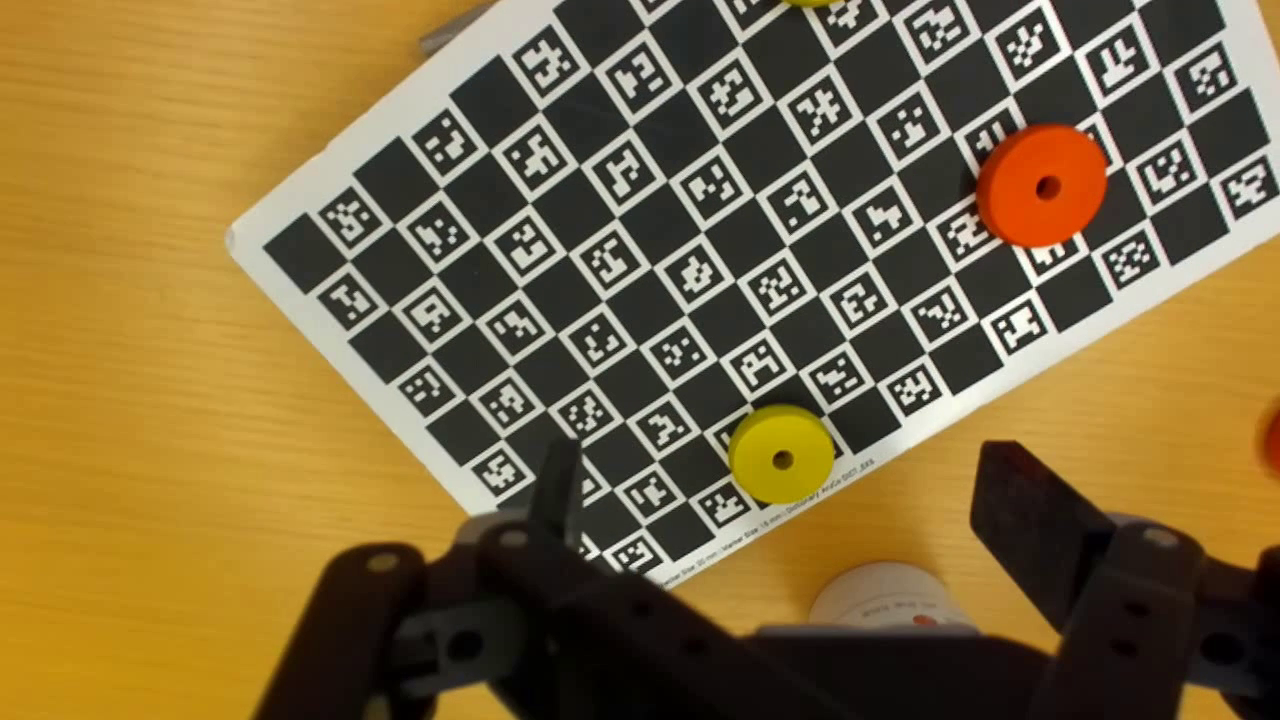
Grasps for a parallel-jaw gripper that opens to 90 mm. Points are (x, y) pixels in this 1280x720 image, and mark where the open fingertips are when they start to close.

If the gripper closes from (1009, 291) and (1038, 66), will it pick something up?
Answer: Yes

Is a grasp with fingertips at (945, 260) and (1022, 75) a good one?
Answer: No

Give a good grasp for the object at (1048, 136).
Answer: [[996, 273], [1074, 89]]

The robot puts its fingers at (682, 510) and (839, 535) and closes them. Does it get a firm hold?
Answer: No

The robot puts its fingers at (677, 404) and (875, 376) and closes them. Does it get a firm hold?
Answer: No

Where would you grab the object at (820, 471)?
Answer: [[702, 474], [856, 421]]

